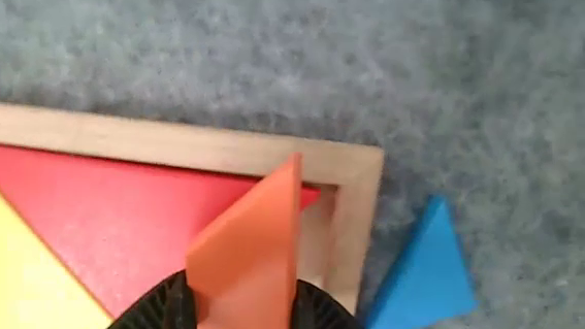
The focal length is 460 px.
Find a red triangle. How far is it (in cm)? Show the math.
Location: (121, 222)
Opposite edges: (92, 294), (109, 160)
Span in pixels = sqrt((109 - 92)^2 + (294 - 160)^2) = 135 px
True span ≈ 4.0 cm
Depth = focal length * true span / span in pixels = 460 * 4.0 / 135 = 13.6 cm
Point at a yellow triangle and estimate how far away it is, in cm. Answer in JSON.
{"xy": [33, 316], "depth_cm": 14.0}
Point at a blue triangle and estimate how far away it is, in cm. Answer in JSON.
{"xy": [425, 289], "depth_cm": 13.6}
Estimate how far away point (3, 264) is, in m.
0.136
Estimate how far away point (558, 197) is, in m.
0.136
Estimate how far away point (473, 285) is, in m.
0.144
